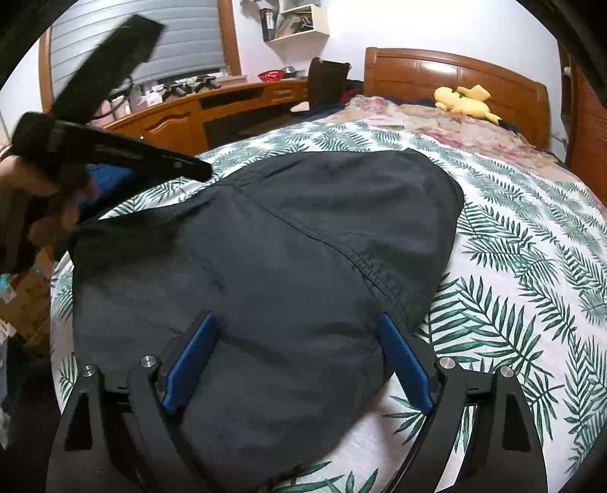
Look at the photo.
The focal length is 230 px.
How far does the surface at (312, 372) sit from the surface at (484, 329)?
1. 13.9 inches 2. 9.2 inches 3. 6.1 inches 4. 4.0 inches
3
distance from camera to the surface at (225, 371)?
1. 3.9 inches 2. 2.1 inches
1
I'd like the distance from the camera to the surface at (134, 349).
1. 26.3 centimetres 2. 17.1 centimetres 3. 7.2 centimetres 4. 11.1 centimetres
4
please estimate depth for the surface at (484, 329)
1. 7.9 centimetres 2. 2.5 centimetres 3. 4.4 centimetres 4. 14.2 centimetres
4
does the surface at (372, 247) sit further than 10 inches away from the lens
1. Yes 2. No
2
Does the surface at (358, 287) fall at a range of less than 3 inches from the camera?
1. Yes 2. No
2
